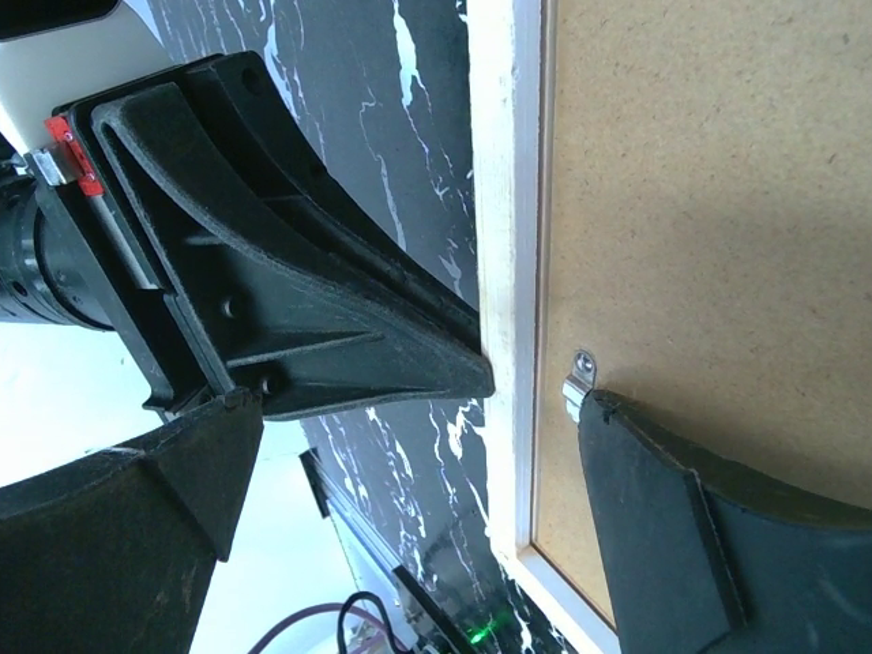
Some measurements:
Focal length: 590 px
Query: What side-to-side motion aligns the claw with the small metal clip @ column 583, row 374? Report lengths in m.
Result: Right 0.043 meters
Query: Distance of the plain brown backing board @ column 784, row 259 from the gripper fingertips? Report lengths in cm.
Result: 8.8 centimeters
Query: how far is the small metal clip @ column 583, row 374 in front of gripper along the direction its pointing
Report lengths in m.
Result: 0.006 meters
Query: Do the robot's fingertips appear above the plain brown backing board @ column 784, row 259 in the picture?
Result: No
